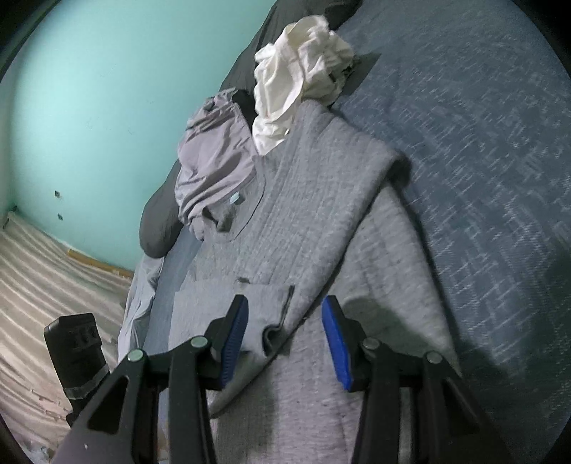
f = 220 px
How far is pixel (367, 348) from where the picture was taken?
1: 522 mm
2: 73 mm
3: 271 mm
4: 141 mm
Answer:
2
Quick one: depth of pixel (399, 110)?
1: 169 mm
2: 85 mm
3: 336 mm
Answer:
1
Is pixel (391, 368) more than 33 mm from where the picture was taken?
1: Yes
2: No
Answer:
1
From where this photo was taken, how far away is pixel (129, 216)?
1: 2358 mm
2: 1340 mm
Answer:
2
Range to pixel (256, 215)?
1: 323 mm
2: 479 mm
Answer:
1
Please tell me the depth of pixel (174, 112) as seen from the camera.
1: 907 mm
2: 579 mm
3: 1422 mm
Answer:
1
